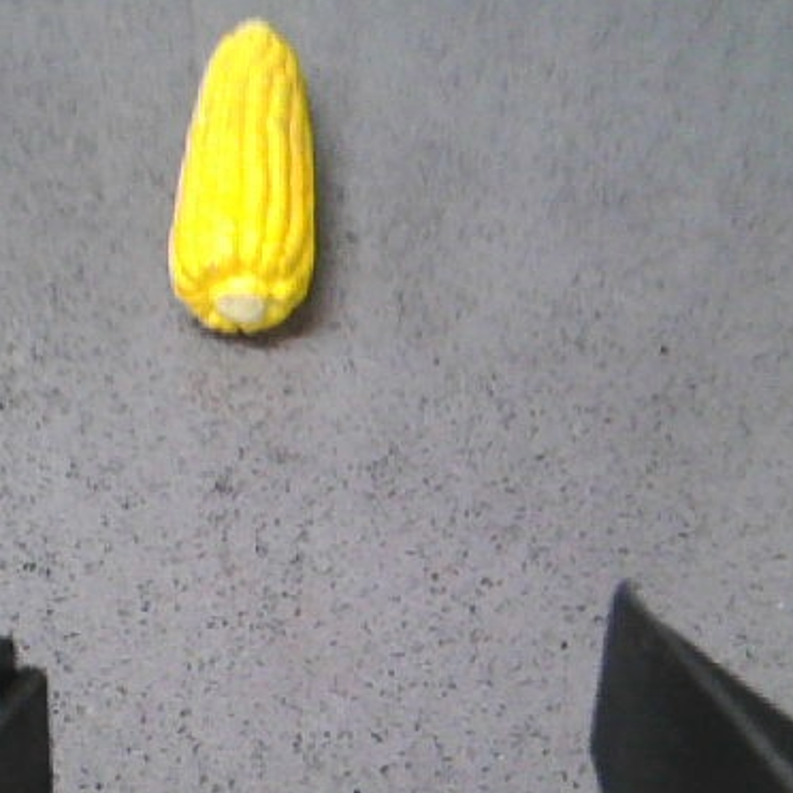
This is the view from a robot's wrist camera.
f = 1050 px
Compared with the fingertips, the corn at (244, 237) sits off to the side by 2.2 cm left.
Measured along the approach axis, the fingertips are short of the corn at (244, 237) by 25.4 cm.
